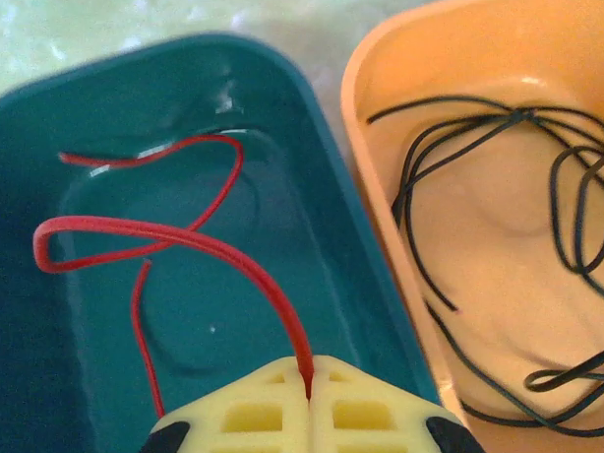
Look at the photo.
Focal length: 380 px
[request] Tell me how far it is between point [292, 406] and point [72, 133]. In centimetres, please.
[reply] ~18.5 centimeters
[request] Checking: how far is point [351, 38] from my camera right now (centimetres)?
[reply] ~24.8 centimeters
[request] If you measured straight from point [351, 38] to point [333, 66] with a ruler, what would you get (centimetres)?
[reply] ~2.4 centimeters
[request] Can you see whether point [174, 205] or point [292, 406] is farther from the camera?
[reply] point [174, 205]
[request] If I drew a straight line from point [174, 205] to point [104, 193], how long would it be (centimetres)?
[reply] ~4.1 centimeters
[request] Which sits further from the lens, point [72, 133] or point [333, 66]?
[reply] point [333, 66]
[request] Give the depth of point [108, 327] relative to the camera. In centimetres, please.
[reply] ~20.0 centimeters
